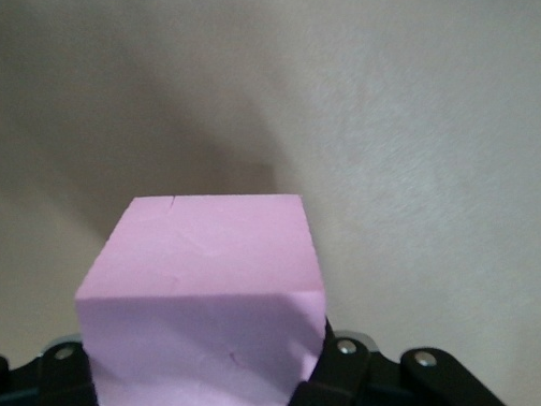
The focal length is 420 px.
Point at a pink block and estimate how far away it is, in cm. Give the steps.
Position in the image: (201, 299)
Edges: (76, 302), (324, 302)
Size in the image = 324 − 76 = 248 px
Physical size ≈ 6.3 cm
Distance = focal length × physical size ÷ size in the image = 420 × 6.3 ÷ 248 = 10.7 cm
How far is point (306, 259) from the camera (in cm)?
11.7
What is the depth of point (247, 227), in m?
0.136
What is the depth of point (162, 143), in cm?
19.4
